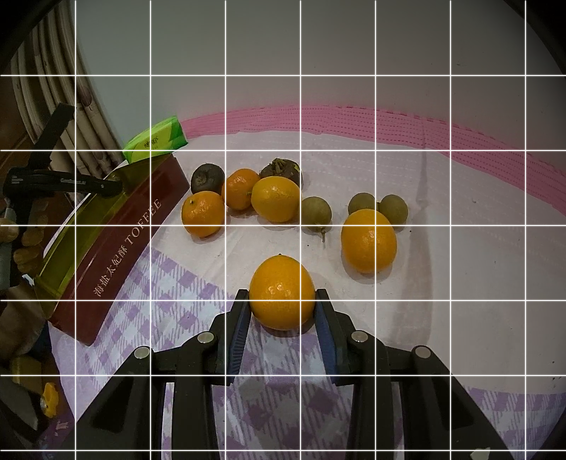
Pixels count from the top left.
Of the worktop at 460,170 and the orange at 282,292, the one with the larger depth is the worktop.
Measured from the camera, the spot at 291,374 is 10cm away.
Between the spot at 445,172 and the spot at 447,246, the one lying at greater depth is the spot at 445,172.
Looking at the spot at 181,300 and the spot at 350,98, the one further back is the spot at 350,98.
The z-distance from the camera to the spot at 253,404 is 9cm.
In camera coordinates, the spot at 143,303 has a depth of 15cm.
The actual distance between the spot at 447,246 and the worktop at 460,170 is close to 13cm.
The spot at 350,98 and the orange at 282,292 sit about 40cm from each other.
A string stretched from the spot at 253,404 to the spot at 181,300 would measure 9cm.
